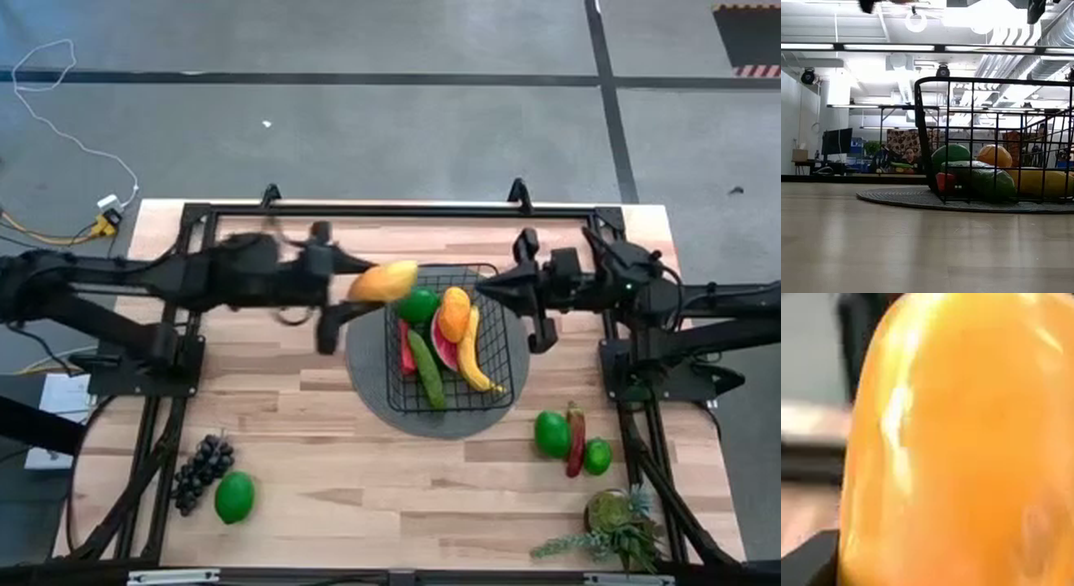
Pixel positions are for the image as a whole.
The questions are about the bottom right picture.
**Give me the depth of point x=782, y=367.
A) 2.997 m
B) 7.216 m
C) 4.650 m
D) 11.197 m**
A

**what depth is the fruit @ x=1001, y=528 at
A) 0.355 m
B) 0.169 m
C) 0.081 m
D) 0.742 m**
C

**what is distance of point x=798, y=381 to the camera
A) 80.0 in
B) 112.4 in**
B

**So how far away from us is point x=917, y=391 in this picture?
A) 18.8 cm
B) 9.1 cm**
B

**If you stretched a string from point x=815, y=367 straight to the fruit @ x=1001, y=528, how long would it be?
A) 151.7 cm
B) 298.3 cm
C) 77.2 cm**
B

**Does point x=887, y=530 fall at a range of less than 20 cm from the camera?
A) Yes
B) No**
A

